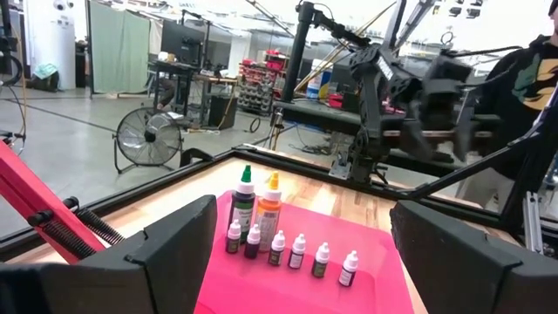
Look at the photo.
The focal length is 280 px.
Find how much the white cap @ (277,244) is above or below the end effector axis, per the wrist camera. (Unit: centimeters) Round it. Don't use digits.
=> Down: twenty centimetres
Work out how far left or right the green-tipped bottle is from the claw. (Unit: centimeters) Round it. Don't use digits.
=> Left: seven centimetres
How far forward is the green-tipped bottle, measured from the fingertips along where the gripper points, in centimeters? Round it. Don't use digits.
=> Twenty-nine centimetres
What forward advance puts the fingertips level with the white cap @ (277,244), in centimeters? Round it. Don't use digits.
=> Twenty-five centimetres
